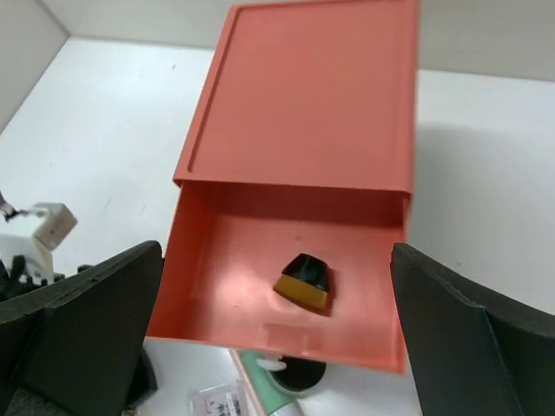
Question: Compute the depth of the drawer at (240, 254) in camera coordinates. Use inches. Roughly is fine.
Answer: roughly 14 inches

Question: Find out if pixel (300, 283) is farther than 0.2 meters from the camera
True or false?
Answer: true

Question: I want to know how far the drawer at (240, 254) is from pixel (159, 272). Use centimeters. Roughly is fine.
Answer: roughly 21 centimeters

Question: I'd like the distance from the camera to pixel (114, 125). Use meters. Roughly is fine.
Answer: roughly 0.68 meters

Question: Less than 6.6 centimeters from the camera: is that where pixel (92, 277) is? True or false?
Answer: false

